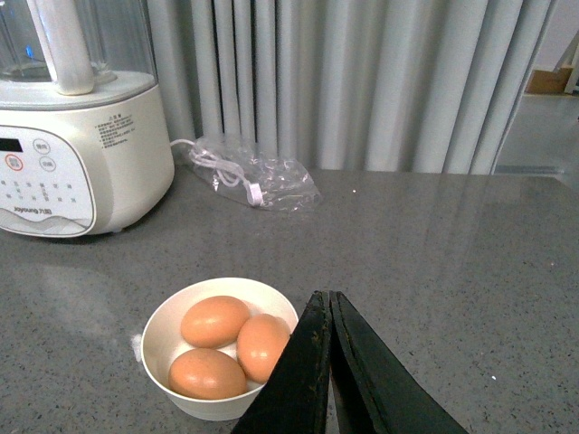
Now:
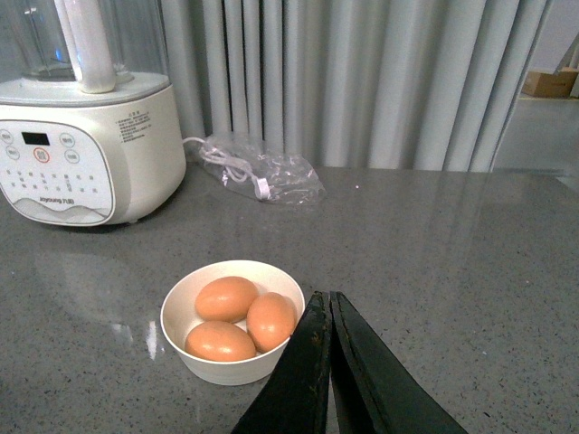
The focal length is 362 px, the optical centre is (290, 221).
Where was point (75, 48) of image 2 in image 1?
[49, 45]
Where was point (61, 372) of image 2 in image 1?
[30, 407]
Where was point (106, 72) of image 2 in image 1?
[83, 72]
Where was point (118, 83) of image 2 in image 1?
[99, 84]
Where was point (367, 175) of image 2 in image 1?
[365, 179]
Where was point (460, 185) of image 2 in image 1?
[460, 189]
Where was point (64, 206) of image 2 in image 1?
[41, 217]
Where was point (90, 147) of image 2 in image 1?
[66, 154]
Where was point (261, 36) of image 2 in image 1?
[253, 33]
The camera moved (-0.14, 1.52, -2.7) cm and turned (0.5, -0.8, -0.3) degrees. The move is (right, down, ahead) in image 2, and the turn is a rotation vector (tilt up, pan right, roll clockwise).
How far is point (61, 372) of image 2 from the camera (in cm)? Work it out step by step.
In image 1: (30, 407)
Lens distortion: small
Without the rotation = (30, 407) rotated by (-0.5, 0.8, 0.3) degrees = (35, 408)
Disparity in y = 408 − 372 = 36 px
Pixels from centre = 408 − 221 = 187 px
Depth = (focal length × move down − pixels from centre × move ahead) / disparity = (362 × 1.52 − 187 × (-2.7)) / 36 = (550.24 − (-504.9)) / 36 = 1055.14 / 36 = 29.3 cm
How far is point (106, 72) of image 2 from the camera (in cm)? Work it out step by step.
In image 1: (83, 72)
Lens distortion: small
Without the rotation = (83, 72) rotated by (-0.5, 0.8, 0.3) degrees = (91, 76)
Disparity in x = 91 − 106 = -15 px
Pixels from centre = 91 − 290 = -199 px
Depth = (focal length × move right − pixels from centre × move ahead) / disparity = (362 × (-0.14) − (-199) × (-2.7)) / (-15) = (-50.68 − 537.3) / (-15) = -587.98 / (-15) = 39.2 cm
